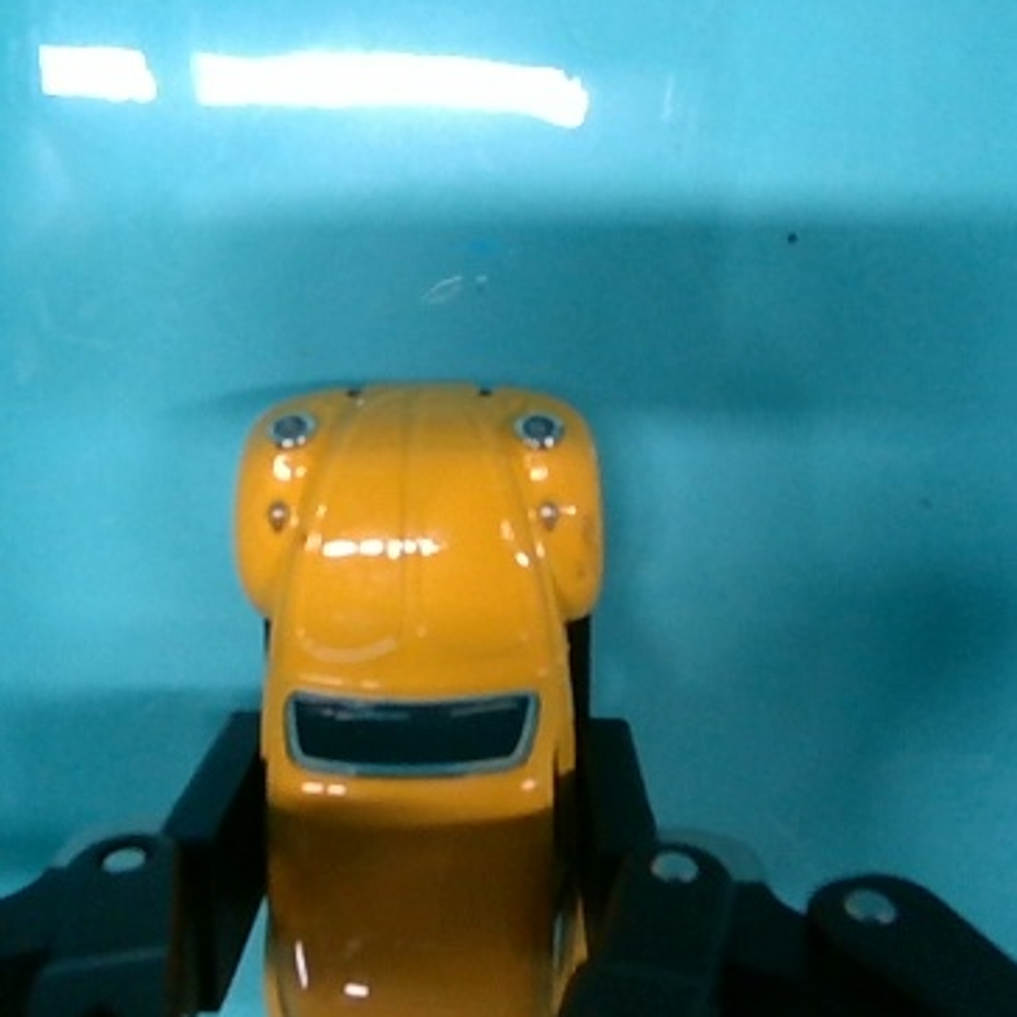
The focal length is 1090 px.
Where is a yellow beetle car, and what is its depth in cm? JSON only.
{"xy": [420, 521], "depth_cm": 13.4}
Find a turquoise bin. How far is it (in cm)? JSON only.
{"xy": [861, 107], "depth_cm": 15.3}
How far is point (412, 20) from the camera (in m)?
0.151
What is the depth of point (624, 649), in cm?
17.0
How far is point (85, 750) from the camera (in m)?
0.174
